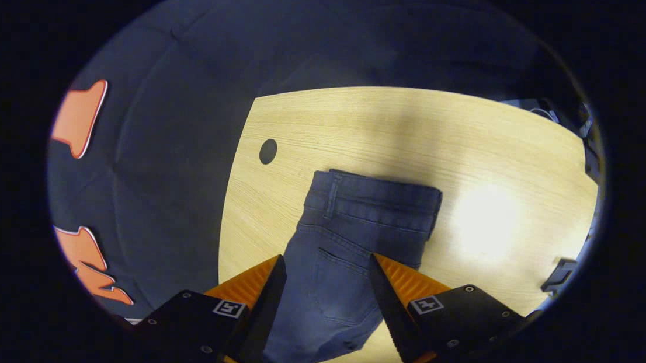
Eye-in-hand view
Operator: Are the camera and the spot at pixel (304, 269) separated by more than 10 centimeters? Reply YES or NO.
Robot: YES
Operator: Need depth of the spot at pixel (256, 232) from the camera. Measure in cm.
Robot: I'd estimate 36.8 centimeters.
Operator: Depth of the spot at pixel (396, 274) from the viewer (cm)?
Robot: Approximately 10.8 centimeters.
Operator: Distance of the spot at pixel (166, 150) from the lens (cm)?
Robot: It's roughly 29.4 centimeters from the lens.
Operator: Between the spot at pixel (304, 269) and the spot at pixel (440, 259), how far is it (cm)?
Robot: Best guess: 20.1 centimeters.
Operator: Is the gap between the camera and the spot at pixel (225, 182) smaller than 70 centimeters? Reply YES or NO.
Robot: YES
